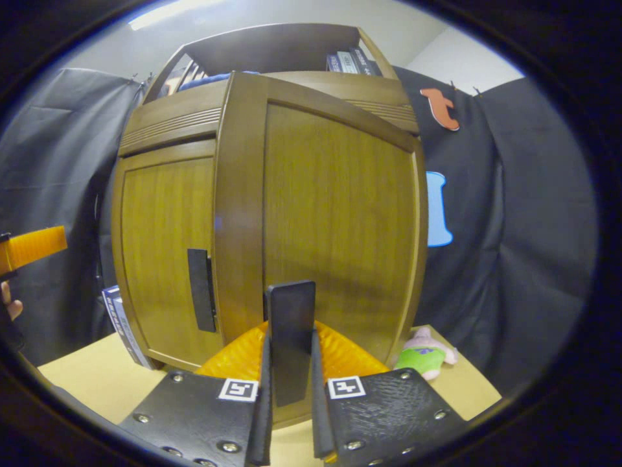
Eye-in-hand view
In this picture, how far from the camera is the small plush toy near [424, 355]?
roughly 0.385 m
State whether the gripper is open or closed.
Closed around a dark handle
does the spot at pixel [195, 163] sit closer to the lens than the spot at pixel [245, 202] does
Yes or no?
no
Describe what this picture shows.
A fisheye view shows a gripper with orange and black parts at the dark handle of a brown wooden cabinet door, with dark curtains behind and a pink and green plush toy to the right.
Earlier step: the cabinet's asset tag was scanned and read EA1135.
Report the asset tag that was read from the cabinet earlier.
The cabinet's asset tag was EA1135.
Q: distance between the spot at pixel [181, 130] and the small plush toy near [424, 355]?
roughly 0.761 m
